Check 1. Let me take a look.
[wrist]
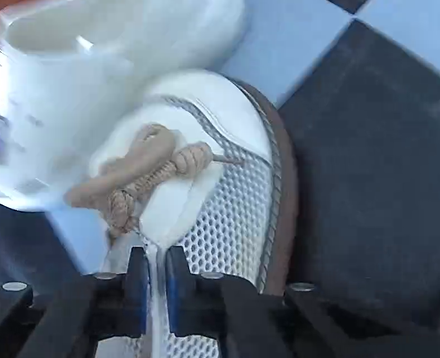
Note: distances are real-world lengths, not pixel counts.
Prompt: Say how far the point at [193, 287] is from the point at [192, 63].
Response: 25.7 cm

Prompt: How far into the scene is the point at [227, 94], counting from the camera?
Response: 27.9 cm

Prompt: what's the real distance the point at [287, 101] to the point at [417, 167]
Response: 11.3 cm

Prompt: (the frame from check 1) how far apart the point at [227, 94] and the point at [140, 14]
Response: 9.3 cm

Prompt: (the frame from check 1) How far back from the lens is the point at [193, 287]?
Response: 9.9 cm

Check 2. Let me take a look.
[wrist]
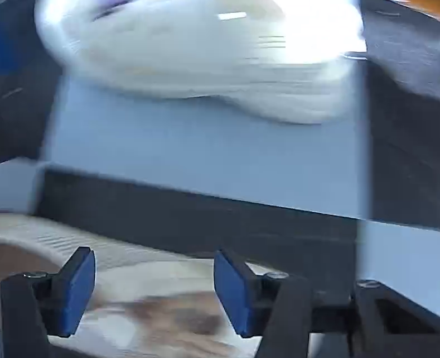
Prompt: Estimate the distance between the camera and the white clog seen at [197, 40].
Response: 29.9 cm

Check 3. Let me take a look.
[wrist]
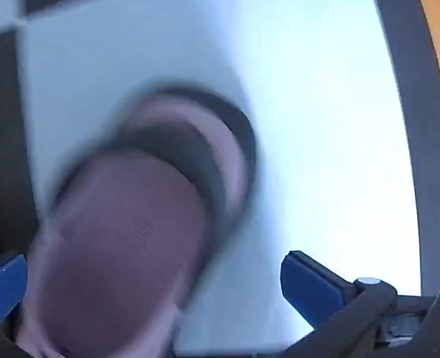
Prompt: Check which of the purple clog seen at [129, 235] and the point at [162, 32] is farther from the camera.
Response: the point at [162, 32]

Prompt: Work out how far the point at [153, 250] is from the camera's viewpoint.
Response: 23.0 cm

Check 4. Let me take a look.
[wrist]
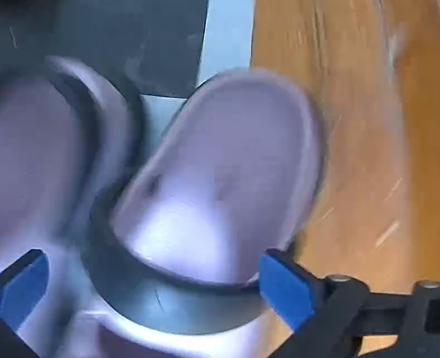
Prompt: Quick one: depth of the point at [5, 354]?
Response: 5.9 cm

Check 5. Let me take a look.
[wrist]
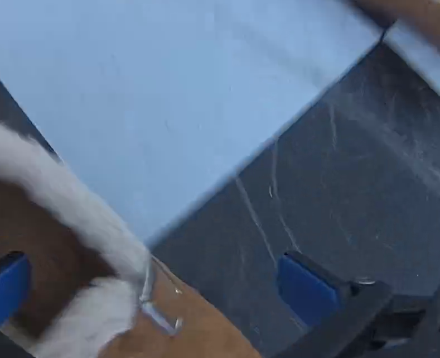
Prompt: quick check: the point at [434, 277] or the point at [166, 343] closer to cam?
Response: the point at [166, 343]

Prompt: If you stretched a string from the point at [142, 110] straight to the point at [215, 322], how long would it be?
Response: 14.5 cm

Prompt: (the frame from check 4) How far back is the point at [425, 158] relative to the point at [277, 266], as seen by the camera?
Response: 14.3 cm

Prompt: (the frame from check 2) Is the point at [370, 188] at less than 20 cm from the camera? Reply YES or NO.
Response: NO

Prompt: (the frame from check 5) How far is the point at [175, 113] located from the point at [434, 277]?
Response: 22.7 cm

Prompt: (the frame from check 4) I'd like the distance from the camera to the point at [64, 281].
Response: 24.6 cm

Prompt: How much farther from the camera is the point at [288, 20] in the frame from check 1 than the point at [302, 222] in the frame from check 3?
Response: 5.4 cm

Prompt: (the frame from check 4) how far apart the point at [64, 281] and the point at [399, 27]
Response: 30.8 cm

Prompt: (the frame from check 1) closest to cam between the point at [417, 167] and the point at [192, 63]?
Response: the point at [417, 167]

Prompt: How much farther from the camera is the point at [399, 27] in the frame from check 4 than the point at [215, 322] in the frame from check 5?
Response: 5.4 cm

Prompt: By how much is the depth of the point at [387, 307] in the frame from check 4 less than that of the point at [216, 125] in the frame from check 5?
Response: 19.2 cm

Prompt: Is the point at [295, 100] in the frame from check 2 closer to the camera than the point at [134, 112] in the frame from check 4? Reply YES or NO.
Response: NO

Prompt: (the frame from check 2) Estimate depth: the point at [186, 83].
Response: 32.8 cm

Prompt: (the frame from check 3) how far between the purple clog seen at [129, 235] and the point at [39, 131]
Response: 13.4 cm

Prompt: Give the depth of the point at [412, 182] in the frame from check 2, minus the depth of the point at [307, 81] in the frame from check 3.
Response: 12.3 cm

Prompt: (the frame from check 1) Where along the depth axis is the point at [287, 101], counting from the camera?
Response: 31.6 cm

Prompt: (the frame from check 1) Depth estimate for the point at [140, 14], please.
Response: 29.1 cm

